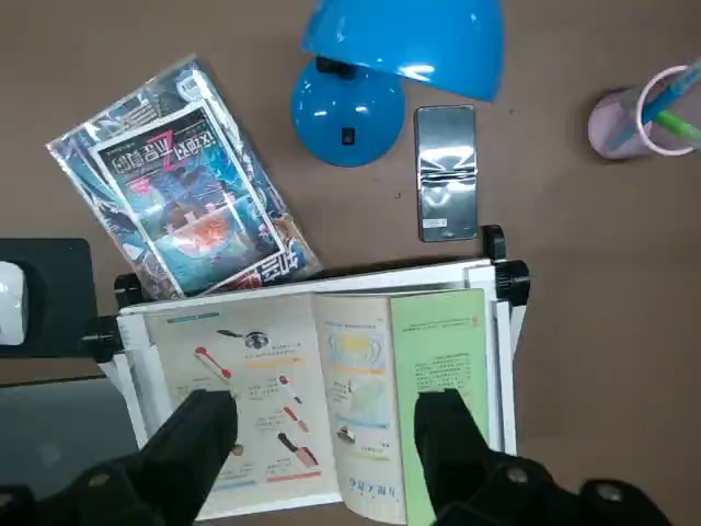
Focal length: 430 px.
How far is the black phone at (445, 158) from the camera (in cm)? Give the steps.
True size ≈ 16.9 cm
Opposite edges: (444, 105), (448, 241)
Apparent size = sqrt((448 - 444)^2 + (241 - 105)^2) = 136 px
Distance = focal length * true size / apparent size = 430 * 16.9 / 136 = 53.4 cm
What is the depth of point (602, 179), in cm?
54.8
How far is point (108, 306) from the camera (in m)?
0.562
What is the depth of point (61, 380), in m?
0.575
